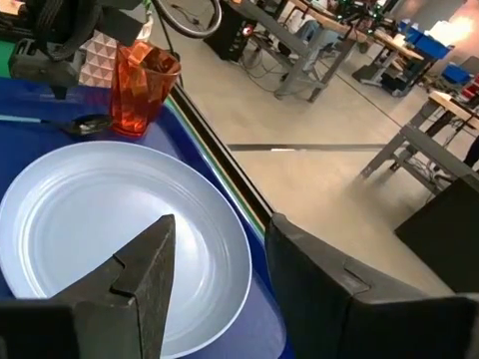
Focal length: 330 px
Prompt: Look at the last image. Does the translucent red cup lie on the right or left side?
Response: Left.

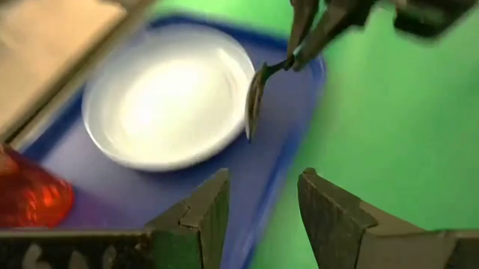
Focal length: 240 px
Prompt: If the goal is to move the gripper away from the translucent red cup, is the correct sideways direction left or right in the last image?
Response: Right.

